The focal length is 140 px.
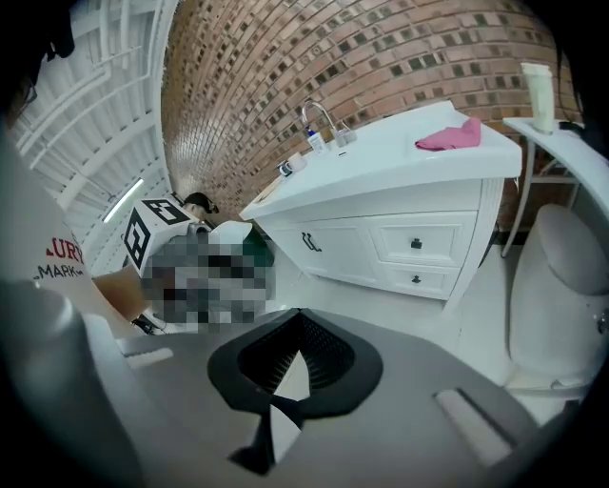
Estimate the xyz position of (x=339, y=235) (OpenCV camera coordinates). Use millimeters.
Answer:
(138, -17, 548)

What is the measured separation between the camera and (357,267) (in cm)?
65.3

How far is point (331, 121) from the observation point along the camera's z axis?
568mm

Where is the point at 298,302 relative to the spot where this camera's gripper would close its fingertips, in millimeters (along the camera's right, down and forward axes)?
(-39, 475, 1051)

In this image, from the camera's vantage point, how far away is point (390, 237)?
0.411 meters

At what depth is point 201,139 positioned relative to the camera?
126.3 cm

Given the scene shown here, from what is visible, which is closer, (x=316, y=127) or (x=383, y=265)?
(x=383, y=265)

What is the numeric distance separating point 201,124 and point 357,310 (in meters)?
2.196

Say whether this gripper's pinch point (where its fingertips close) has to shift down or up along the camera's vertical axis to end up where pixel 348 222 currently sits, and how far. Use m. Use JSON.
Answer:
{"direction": "up", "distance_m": 0.112}

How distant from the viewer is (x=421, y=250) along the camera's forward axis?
0.373 m

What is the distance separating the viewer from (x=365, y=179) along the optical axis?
28.6 centimetres

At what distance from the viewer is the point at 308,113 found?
64.1 cm

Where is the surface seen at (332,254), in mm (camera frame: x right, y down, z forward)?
(139, 66, 680)

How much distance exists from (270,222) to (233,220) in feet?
7.764

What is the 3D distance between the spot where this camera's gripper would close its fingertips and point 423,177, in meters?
0.306

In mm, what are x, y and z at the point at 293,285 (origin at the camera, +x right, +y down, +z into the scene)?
(-97, 433, 1337)

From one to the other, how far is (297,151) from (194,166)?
208.6cm

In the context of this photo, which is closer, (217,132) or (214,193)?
(217,132)

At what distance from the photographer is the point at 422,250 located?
1.208ft

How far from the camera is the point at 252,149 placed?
106.5 centimetres

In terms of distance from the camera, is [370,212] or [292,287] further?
[292,287]

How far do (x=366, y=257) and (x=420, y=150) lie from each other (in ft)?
1.374

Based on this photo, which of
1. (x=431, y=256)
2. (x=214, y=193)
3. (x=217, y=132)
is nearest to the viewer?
(x=431, y=256)

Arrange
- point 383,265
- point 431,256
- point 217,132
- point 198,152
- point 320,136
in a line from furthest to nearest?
point 198,152 → point 217,132 → point 320,136 → point 383,265 → point 431,256

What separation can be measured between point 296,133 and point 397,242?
852 millimetres

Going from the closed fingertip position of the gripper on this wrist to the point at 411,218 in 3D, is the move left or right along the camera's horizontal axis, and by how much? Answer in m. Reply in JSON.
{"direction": "right", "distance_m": 0.290}

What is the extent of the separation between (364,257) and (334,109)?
740 millimetres
